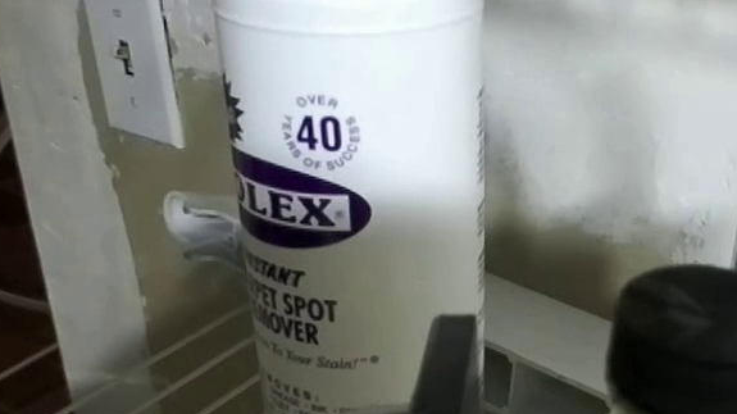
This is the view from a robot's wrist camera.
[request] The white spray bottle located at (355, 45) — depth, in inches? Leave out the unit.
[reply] 10.3
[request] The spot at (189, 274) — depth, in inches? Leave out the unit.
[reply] 27.9
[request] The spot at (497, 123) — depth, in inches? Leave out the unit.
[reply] 19.1
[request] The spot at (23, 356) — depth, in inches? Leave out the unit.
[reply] 93.6
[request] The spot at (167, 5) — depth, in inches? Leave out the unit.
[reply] 24.1
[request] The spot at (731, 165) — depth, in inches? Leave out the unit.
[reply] 16.1
